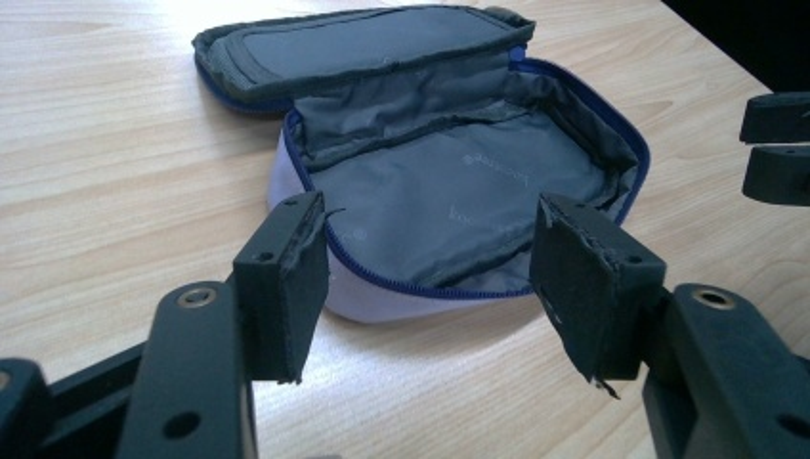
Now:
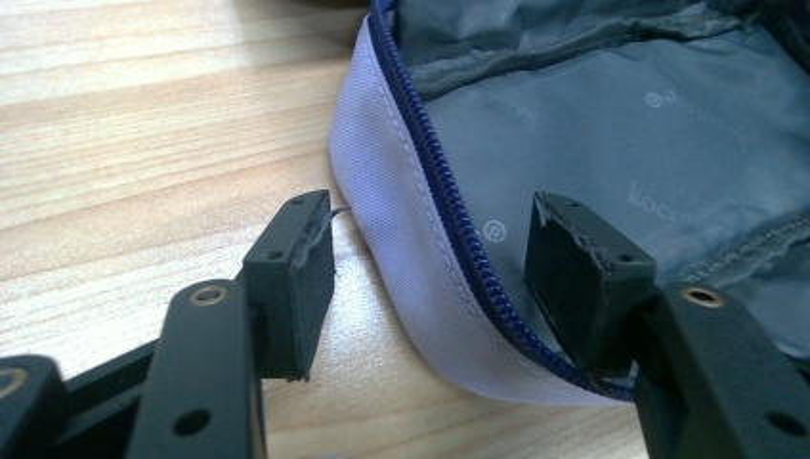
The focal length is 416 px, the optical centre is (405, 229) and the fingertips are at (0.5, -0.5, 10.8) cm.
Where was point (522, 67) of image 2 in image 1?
[383, 146]
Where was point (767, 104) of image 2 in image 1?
[542, 157]
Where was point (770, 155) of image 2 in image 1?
[543, 186]
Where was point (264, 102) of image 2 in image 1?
[228, 176]
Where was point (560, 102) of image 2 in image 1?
[406, 164]
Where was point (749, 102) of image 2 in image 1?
[531, 157]
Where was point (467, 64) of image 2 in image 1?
[348, 147]
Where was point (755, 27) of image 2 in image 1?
[538, 112]
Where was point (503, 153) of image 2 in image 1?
[369, 195]
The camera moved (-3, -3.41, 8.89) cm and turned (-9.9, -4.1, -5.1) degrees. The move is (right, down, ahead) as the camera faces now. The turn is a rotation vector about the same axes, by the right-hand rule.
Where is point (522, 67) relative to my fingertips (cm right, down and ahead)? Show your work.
Same point in image 1: (383, 146)
Lens distortion: small
Without the rotation = (383, 146) rotated by (9.9, 4.1, 5.1) degrees = (424, 68)
Shift in x = 424 - 522 = -98 px
Pixels from centre = 424 - 405 = 19 px
Depth = (focal length * move right - pixels from centre * move ahead) / shift = (416 * (-3) - 19 * 8.89) / (-98) = (-1248 - 168.91) / (-98) = -1416.91 / (-98) = 14.5 cm
Right of the camera = (x - centre x) * depth / focal length = (522 - 405) * 14.5 / 416 = 4.1 cm
Down from the camera = (y - centre y) * depth / focal length = (67 - 229) * 14.5 / 416 = -5.6 cm
Offset = (right, down, depth) - fingertips = (4.1, -5.6, 14.5) - (0.5, -0.5, 10.8) = (3.6, -5.1, 3.7) cm
Would closing now pinch that exact spot? no
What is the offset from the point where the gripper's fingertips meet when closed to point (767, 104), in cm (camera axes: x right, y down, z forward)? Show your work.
Same point in image 1: (542, 157)
Lens distortion: small
Without the rotation = (542, 157) rotated by (9.9, 4.1, 5.1) degrees = (593, 92)
Shift in x = 593 - 767 = -174 px
Pixels from centre = 593 - 405 = 188 px
Depth = (focal length * move right - pixels from centre * move ahead) / shift = (416 * (-3) - 188 * 8.89) / (-174) = (-1248 - 1671.32) / (-174) = -2919.32 / (-174) = 16.8 cm
Right of the camera ≈ 14.8 cm
Down from the camera ≈ -5.1 cm
Offset = (right, down, depth) - fingertips = (14.8, -5.1, 16.8) - (0.5, -0.5, 10.8) = (14.3, -4.6, 6.0) cm
Would closing now pinch that exact spot? no
